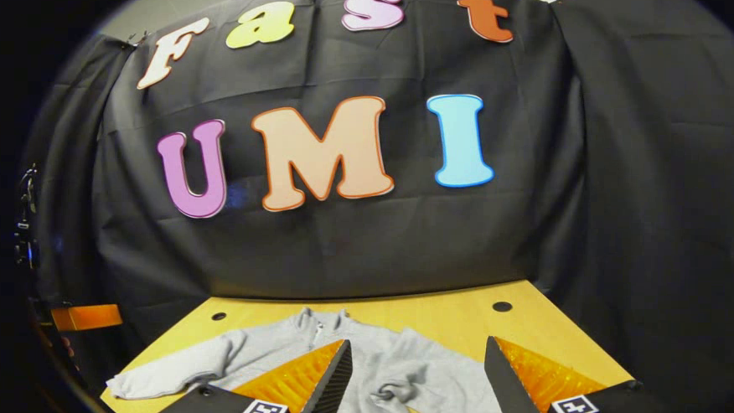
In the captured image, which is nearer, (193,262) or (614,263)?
(614,263)

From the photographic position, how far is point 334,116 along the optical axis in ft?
2.45

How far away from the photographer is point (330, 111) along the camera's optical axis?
2.445ft

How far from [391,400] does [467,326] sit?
32.0 centimetres

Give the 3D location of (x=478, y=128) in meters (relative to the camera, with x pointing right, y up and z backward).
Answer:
(0.325, 0.276, -0.736)

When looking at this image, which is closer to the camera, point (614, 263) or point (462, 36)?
point (614, 263)

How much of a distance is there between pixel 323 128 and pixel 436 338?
0.70 metres

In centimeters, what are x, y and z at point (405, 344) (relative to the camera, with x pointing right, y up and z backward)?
(6.4, -30.4, -45.6)

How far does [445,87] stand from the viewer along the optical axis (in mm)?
731

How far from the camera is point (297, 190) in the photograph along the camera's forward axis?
0.77 metres

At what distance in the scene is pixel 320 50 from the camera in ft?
2.39

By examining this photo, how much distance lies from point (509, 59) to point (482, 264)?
2.660 ft

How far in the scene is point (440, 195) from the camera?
0.76 meters

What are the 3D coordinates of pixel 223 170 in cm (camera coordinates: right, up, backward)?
(-45.3, 13.3, -74.9)

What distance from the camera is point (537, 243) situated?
755mm

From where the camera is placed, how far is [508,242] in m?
0.75

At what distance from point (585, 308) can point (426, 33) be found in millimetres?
1237

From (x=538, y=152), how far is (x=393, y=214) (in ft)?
1.68

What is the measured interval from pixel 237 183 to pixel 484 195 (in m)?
0.76

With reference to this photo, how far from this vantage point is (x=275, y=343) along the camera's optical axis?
533mm
